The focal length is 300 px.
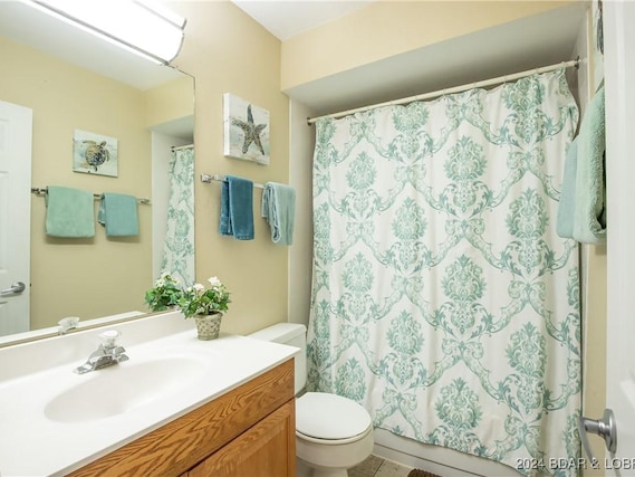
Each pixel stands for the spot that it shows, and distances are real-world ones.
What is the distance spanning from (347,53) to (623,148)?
4.59ft

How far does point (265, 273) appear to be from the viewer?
5.74 feet

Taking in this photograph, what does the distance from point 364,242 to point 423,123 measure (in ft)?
2.43

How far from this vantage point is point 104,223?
3.56 feet

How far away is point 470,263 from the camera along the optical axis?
1547mm

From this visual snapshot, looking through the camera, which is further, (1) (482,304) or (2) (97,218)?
(1) (482,304)

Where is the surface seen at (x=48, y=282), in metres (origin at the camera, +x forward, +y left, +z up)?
(0.95, 0.84, -0.14)

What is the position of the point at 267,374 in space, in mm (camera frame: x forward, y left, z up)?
(985, 163, -442)

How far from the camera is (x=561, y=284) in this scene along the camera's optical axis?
1379 millimetres

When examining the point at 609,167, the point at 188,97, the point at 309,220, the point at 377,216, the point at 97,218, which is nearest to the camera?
the point at 609,167

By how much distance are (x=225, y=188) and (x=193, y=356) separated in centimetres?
77

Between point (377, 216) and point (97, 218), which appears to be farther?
point (377, 216)

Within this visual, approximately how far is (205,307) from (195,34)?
1.22m

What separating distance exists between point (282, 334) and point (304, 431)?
0.46 m

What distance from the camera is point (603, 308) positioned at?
3.71 ft

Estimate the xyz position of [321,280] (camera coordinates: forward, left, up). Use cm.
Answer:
(197, -3, -28)

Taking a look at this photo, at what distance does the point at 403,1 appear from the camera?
1.47 m

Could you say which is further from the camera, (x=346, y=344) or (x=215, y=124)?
(x=346, y=344)

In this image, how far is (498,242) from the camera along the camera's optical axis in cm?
149

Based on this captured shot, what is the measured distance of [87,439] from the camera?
60cm

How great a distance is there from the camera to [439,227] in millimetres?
1628

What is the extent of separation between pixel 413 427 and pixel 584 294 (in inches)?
42.1

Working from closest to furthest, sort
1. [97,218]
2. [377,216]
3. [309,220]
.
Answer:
[97,218] < [377,216] < [309,220]
